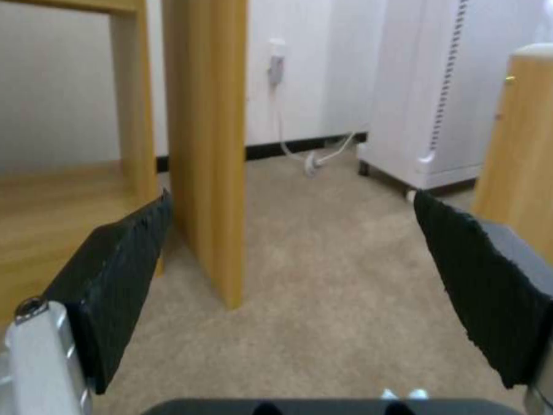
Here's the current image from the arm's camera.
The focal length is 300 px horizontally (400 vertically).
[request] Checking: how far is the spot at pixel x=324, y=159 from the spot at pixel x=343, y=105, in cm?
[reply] 26.4 cm
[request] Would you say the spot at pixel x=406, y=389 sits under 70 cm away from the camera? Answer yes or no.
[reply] Yes
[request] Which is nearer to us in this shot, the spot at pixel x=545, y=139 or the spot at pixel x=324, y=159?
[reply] The spot at pixel x=545, y=139
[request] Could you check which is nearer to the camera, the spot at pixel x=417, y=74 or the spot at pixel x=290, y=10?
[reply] The spot at pixel x=417, y=74
